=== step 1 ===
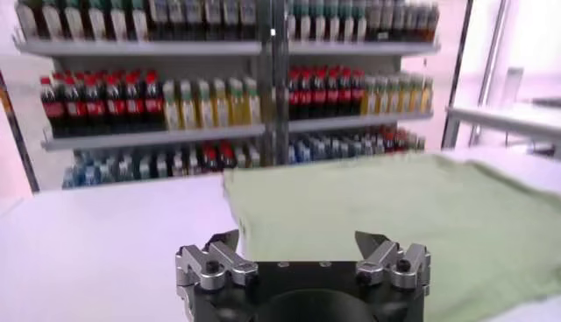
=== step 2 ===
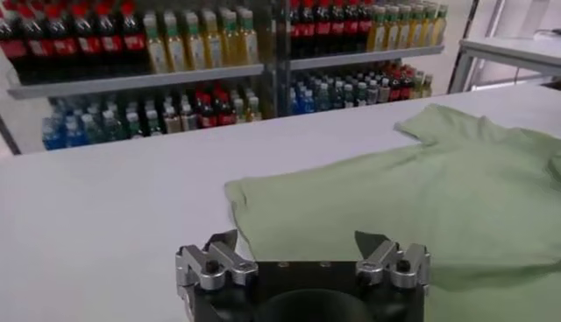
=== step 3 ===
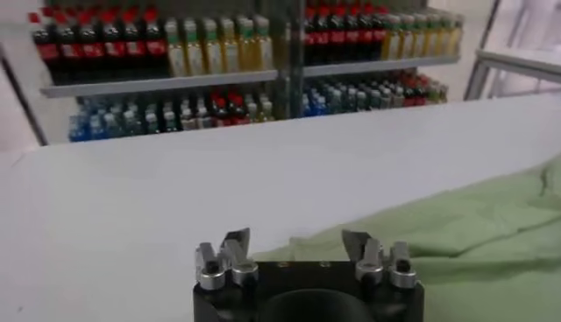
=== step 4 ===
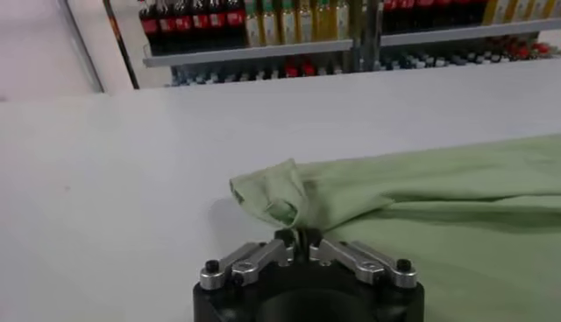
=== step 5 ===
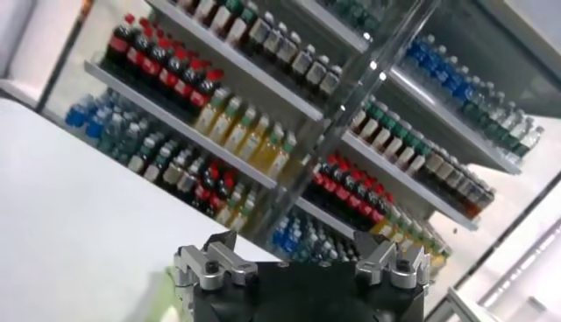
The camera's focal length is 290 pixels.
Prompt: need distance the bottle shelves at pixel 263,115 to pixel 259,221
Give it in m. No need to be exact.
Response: 0.5m.

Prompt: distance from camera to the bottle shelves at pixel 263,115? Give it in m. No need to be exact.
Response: 1.4m.

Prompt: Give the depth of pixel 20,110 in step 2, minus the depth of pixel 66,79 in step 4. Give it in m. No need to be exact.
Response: -0.6m.

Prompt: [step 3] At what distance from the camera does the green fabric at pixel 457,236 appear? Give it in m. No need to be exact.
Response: 0.3m.

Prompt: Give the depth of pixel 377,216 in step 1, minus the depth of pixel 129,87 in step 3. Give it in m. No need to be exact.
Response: -0.6m.

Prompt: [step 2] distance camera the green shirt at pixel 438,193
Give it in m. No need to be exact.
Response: 0.4m.

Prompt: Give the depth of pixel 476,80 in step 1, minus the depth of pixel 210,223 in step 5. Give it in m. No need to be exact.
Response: 1.9m.

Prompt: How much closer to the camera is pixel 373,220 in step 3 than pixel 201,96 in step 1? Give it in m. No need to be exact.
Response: 0.9m.

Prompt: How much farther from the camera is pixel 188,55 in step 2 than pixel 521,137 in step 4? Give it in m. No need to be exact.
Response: 0.8m.

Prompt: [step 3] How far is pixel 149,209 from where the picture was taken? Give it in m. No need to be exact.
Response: 0.4m.

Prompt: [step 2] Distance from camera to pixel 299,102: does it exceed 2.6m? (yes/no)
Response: No.

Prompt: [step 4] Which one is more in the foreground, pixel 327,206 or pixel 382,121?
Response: Pixel 327,206.

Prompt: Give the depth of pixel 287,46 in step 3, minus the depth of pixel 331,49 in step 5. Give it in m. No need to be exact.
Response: -0.2m.

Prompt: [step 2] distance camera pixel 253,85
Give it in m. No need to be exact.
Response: 1.5m.

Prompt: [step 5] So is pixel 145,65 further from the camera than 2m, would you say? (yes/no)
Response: No.

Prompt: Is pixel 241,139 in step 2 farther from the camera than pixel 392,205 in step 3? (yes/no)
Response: Yes.

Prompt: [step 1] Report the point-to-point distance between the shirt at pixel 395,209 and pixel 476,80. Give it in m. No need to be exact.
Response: 2.6m.

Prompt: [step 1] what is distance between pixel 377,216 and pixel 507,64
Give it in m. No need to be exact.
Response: 2.9m.

